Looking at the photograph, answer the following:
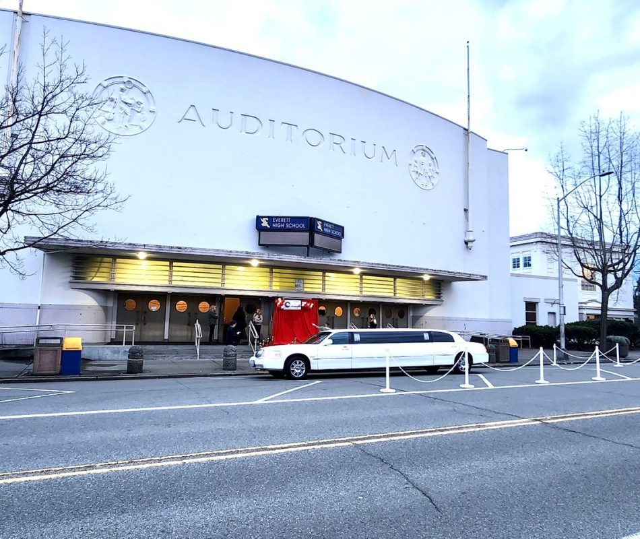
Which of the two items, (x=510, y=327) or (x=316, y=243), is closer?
(x=316, y=243)

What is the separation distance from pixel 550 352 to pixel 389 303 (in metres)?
9.23

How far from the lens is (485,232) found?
28281 mm

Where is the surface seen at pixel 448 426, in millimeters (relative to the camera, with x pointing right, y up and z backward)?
(1969, -2403, -7211)

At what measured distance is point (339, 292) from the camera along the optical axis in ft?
76.0

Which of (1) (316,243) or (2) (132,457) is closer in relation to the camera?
(2) (132,457)

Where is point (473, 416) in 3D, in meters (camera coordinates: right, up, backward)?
(2.61, -2.49, -7.96)

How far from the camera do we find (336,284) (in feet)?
76.0

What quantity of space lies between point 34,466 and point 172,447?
57.7 inches

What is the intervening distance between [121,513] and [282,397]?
6.05m

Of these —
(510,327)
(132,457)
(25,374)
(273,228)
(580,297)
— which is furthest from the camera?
(580,297)

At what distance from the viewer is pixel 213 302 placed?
22031 millimetres

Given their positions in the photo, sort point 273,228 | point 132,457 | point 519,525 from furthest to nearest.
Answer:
point 273,228, point 132,457, point 519,525

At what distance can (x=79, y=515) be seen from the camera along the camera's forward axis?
12.6 feet

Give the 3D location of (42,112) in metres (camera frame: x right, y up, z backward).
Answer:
(-8.01, 4.52, -13.58)

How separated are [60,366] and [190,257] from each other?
717cm

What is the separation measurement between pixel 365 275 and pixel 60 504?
2047 centimetres

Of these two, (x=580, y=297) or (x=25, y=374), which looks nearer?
(x=25, y=374)

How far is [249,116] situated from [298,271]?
7501 millimetres

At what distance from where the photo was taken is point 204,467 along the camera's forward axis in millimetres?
5059

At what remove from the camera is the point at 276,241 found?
68.6 ft

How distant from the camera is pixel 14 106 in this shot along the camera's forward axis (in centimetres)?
1271

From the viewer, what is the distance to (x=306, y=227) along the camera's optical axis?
20922mm
